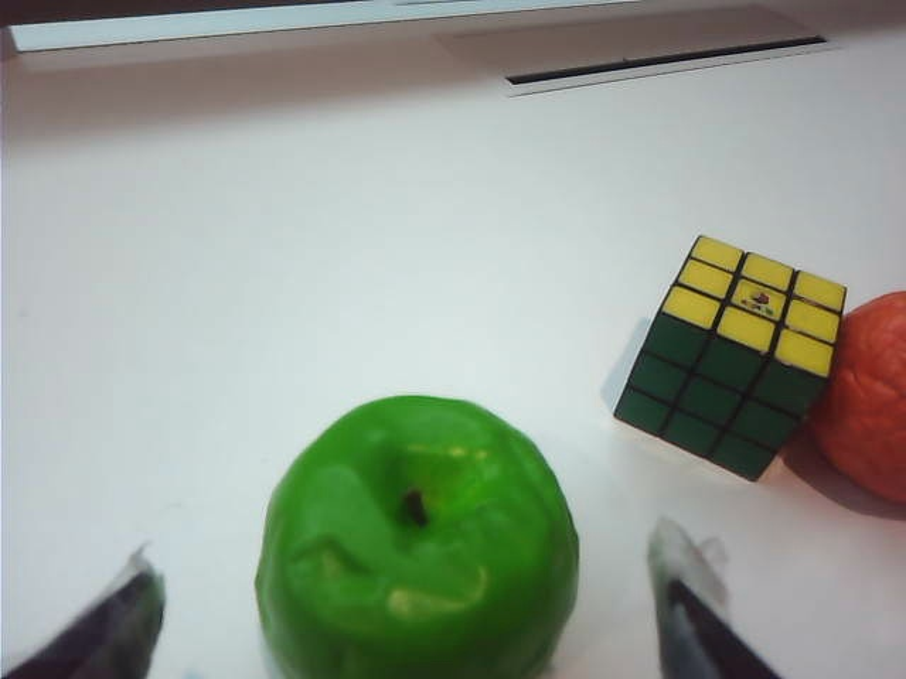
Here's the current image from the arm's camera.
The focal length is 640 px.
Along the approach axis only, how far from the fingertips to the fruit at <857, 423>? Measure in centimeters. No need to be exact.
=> about 11 cm
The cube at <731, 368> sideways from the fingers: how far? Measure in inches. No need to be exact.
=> right: 4 in
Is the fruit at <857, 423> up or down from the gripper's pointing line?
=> down
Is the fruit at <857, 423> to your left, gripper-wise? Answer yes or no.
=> no
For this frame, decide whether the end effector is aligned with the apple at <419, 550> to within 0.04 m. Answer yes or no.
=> yes
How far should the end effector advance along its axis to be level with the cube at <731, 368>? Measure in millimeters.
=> about 121 mm
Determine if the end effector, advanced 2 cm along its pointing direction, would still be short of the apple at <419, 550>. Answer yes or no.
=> yes
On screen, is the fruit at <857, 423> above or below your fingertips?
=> above
